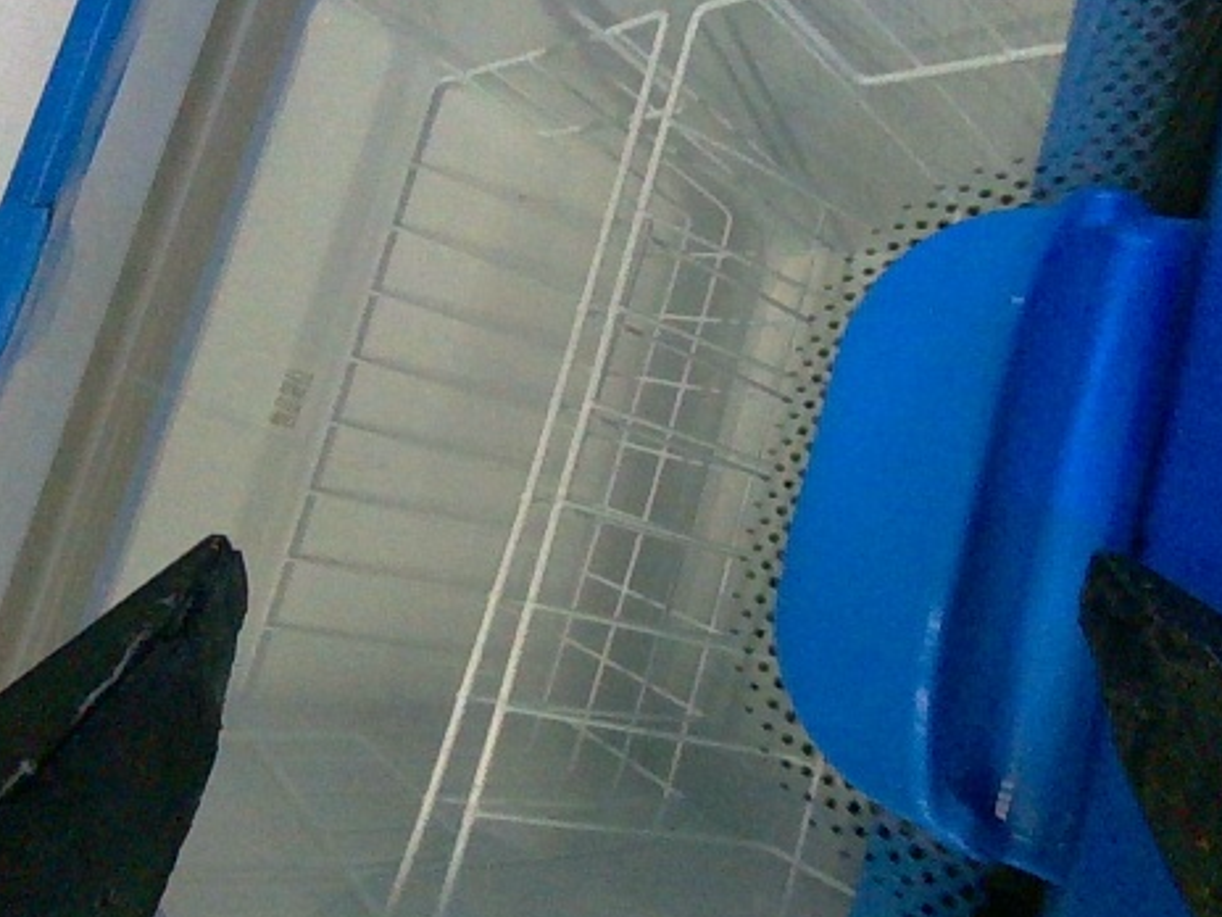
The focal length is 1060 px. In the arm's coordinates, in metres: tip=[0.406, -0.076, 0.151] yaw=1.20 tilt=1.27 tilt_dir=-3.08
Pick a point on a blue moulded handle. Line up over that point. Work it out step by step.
Blue moulded handle: pixel (962, 528)
Spot straight below the gripper: (867, 639)
Offset right in the picture ≈ 0.013 m
Offset up in the picture ≈ 0.010 m
Picture right, in the arm's axes = (cos(yaw), sin(yaw)) = (cos(1.20), sin(1.20)) = (0.362, 0.932)
Picture up, in the arm's axes = (-sin(yaw), cos(yaw)) = (-0.932, 0.362)
Move = offset right × picture right + offset up × picture up = 0.013 × (0.362, 0.932) + 0.010 × (-0.932, 0.362) = (-0.005, 0.016) m
New position = tip + move = (0.406, -0.076) + (-0.005, 0.016) = (0.401, -0.060) m
Length of the move = √((-0.005)² + 0.016²) = 0.017 m
Lined up to begin with (within 0.02 m)? 0.017 < 0.02, so yes
